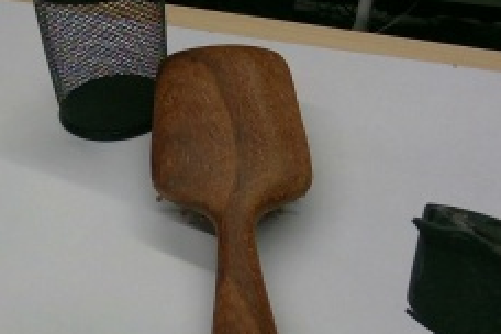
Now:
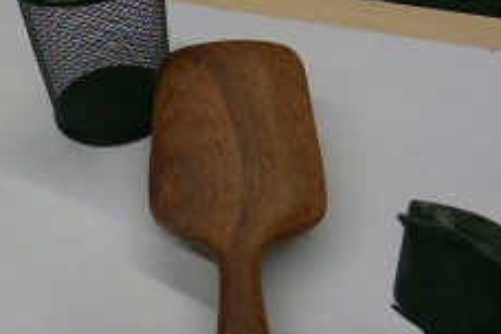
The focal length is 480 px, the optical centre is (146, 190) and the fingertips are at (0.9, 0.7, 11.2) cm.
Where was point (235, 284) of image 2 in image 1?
[232, 238]
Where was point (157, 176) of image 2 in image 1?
[159, 153]
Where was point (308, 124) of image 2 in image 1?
[294, 111]
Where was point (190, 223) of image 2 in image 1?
[189, 189]
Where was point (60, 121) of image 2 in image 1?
[64, 119]
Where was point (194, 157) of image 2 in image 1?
[192, 135]
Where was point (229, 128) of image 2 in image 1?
[224, 112]
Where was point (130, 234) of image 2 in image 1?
[131, 212]
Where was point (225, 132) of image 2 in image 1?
[220, 115]
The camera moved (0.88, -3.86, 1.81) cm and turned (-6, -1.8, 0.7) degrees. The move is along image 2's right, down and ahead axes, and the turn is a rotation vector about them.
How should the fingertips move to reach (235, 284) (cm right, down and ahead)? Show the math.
In image 1: (232, 238)
Lens distortion: small
With the camera's turn undone = (232, 238) rotated by (6, 1.8, -0.7) degrees = (247, 187)
Disparity in y = 187 - 284 = -97 px
Pixels from centre = 187 - 190 = -3 px
Depth = (focal length · move down - pixels from centre · move ahead) / disparity = (480 · (-3.86) - (-3) · 1.81) / (-97) = (-1852.8 - (-5.43)) / (-97) = -1847.37 / (-97) = 19.0 cm
Right of the camera = (x - centre x) · depth / focal length = (235 - 146) · 19.0 / 480 = 3.5 cm
Down from the camera = (y - centre y) · depth / focal length = (284 - 190) · 19.0 / 480 = 3.7 cm
Offset = (right, down, depth) - fingertips = (3.5, 3.7, 19.0) - (0.9, 0.7, 11.2) = (2.6, 3.0, 7.8) cm
Between the fingers? no
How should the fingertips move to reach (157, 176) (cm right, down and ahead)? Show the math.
In image 1: (159, 153)
Lens distortion: small
With the camera's turn undone = (159, 153) rotated by (6, 1.8, -0.7) degrees = (174, 101)
Disparity in y = 101 - 176 = -75 px
Pixels from centre = 101 - 190 = -89 px
Depth = (focal length · move down - pixels from centre · move ahead) / disparity = (480 · (-3.86) - (-89) · 1.81) / (-75) = (-1852.8 - (-161.09)) / (-75) = -1691.71 / (-75) = 22.6 cm
Right of the camera = (x - centre x) · depth / focal length = (157 - 146) · 22.6 / 480 = 0.5 cm
Down from the camera = (y - centre y) · depth / focal length = (176 - 190) · 22.6 / 480 = -0.7 cm
Offset = (right, down, depth) - fingertips = (0.5, -0.7, 22.6) - (0.9, 0.7, 11.2) = (-0.4, -1.4, 11.4) cm
Between the fingers? no
